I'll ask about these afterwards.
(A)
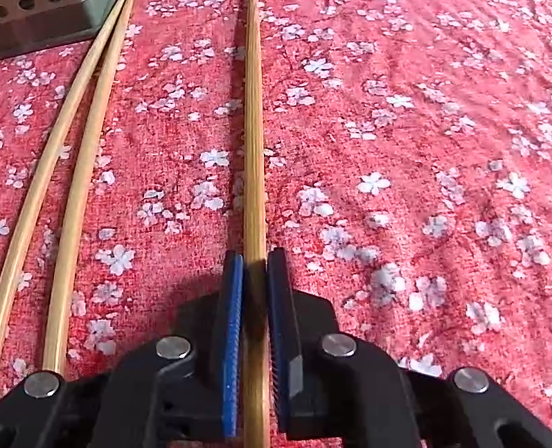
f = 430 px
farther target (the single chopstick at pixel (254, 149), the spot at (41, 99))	spot at (41, 99)
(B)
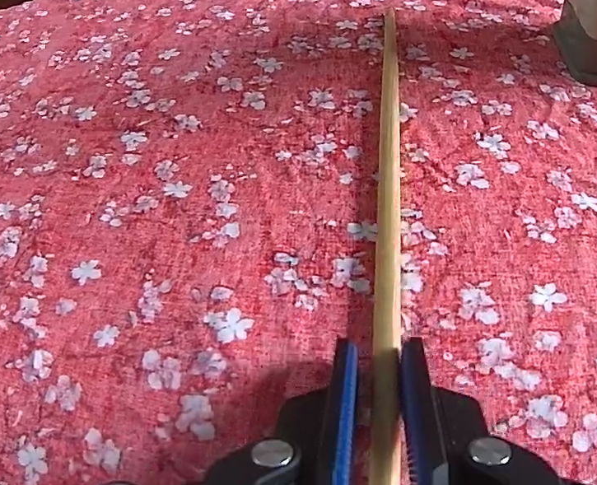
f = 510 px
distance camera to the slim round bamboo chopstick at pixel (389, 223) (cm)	15.4
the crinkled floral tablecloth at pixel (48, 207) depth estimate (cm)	18.6
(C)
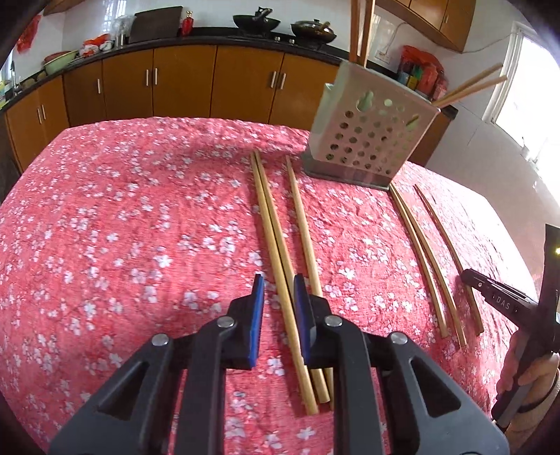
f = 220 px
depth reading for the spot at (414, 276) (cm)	19.1
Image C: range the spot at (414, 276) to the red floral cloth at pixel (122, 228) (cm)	28.7
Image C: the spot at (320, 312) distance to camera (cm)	8.4
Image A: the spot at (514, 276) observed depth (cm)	13.0
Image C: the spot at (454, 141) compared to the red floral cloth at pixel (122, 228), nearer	red floral cloth at pixel (122, 228)
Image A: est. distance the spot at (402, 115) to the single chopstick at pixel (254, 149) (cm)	6.3
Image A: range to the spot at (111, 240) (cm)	14.6
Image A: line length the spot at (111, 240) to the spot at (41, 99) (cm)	9.9
